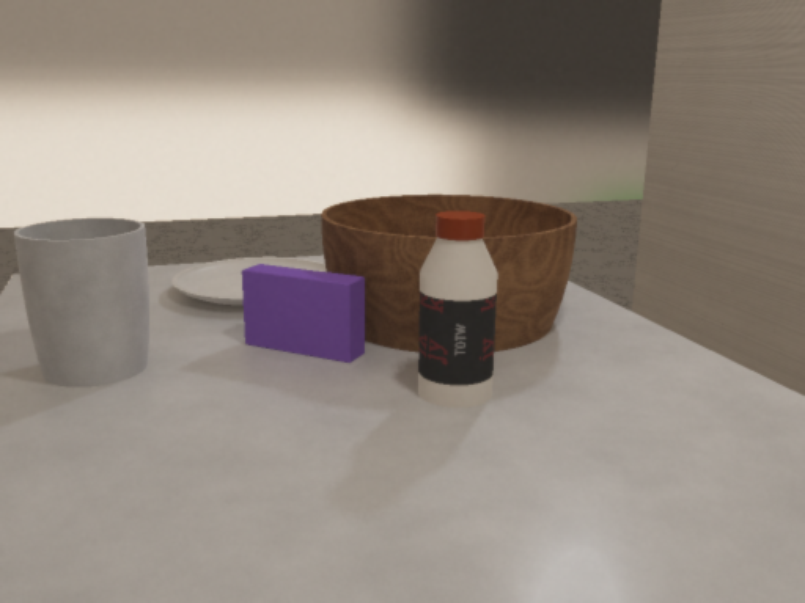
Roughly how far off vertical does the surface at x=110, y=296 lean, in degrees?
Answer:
approx. 2 degrees
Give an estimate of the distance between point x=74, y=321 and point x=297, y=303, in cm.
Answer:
approx. 15.1 centimeters
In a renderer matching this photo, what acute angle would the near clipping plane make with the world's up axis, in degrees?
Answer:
approx. 16 degrees
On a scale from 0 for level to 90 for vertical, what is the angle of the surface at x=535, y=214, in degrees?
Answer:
approx. 89 degrees
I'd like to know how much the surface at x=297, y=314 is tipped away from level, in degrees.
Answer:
approx. 90 degrees
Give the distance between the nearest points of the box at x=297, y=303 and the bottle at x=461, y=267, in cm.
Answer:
approx. 6.4 centimeters
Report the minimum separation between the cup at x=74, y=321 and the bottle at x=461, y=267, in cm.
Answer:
approx. 18.8 centimeters
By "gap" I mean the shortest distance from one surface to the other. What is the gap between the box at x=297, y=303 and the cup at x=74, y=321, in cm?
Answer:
approx. 6.8 centimeters
